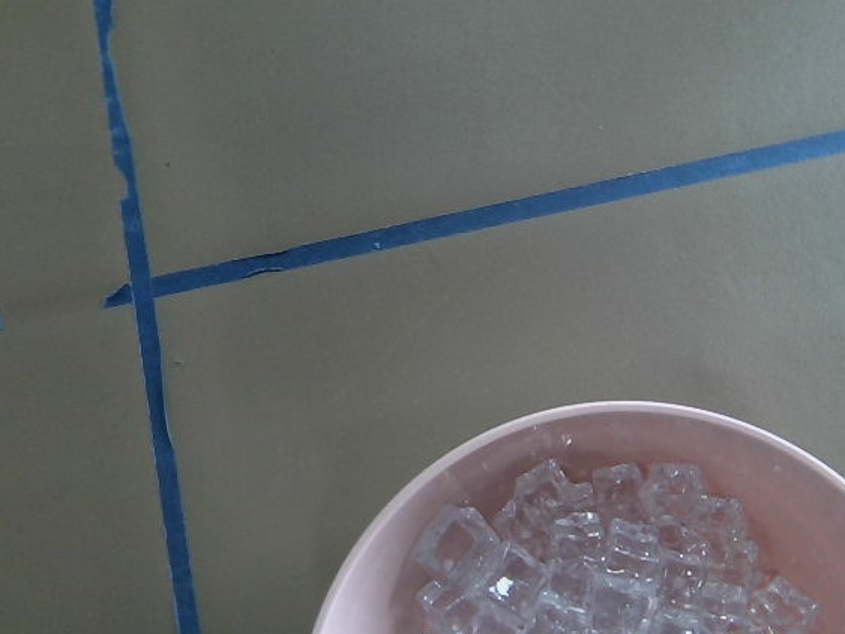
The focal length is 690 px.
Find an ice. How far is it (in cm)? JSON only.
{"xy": [458, 540], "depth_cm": 27.0}
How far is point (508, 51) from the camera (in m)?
0.331
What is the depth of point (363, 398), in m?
0.321
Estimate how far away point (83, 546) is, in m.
0.323
